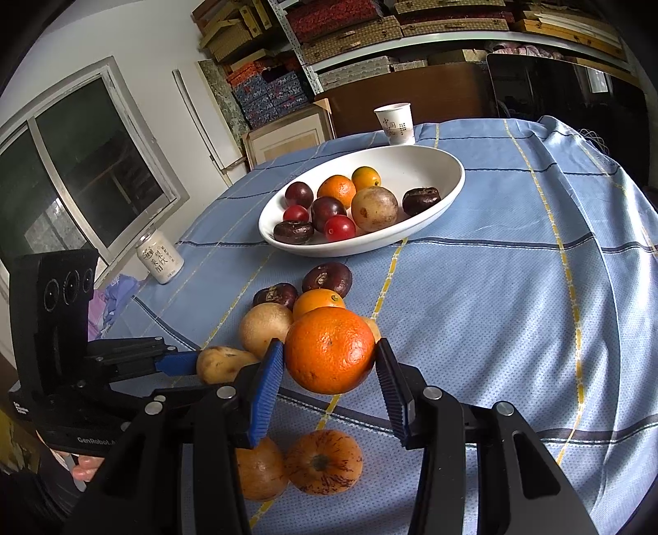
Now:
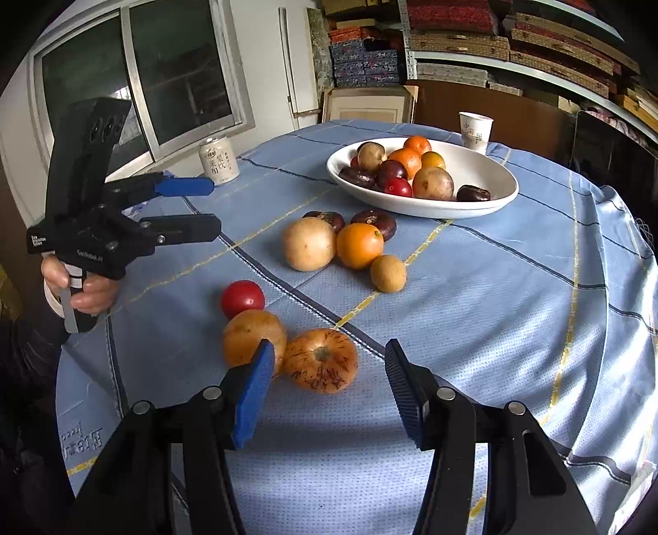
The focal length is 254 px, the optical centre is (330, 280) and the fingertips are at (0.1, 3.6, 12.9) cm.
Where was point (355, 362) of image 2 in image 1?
[357, 457]
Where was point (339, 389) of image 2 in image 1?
[351, 485]
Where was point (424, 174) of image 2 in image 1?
[359, 200]
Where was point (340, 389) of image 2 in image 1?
[353, 484]
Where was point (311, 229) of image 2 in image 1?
[261, 322]
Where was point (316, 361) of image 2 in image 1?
[317, 472]
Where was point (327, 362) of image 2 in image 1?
[327, 471]
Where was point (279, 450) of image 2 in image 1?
out of view
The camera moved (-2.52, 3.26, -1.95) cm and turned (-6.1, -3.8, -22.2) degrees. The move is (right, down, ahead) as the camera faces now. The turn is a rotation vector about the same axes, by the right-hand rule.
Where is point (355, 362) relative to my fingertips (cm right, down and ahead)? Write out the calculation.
In image 1: (357, 457)
Lens distortion: too large to triangulate
Estimated depth: about 13.1 cm
Right of the camera: about 1.3 cm
Down from the camera: about 4.4 cm
From the fingertips = (right, down, depth) - fingertips = (1.3, 4.4, 13.1) - (0.1, 3.6, 12.9) = (1.2, 0.8, 0.2) cm
If I closed now, would that point be between the fingertips? yes
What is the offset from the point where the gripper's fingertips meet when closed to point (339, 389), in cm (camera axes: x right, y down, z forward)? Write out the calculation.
In image 1: (351, 485)
Lens distortion: too large to triangulate
Estimated depth: about 12.8 cm
Right of the camera: about 0.4 cm
Down from the camera: about 5.8 cm
From the fingertips = (right, down, depth) - fingertips = (0.4, 5.8, 12.8) - (0.1, 3.6, 12.9) = (0.3, 2.2, -0.1) cm
If I closed now, would that point be between the fingertips? no
